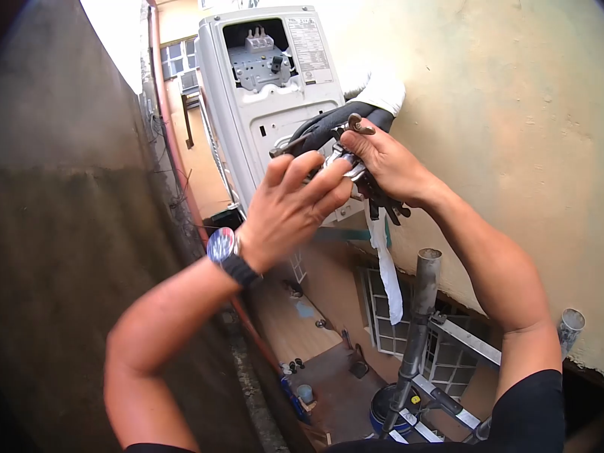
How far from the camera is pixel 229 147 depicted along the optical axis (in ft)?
1.092

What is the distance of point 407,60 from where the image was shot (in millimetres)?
335

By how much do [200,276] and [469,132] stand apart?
1.524ft

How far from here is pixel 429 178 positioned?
0.231m

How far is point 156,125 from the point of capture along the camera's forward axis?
184.9 cm

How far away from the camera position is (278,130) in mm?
344

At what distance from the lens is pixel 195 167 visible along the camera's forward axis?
7.347 ft

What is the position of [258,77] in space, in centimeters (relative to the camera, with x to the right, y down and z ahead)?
(-7.1, -23.2, 30.7)

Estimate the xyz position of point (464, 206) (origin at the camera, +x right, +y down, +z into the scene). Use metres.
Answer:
(0.184, -0.022, 0.217)

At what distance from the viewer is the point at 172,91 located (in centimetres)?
203.3

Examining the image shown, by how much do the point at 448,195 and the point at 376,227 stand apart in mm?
196

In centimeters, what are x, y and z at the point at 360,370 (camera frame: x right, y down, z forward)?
(89.6, 231.8, 312.0)

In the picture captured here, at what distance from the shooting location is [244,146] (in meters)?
0.327

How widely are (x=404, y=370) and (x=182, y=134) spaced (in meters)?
2.738

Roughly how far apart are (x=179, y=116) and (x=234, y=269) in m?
2.603

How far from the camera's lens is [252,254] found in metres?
0.259
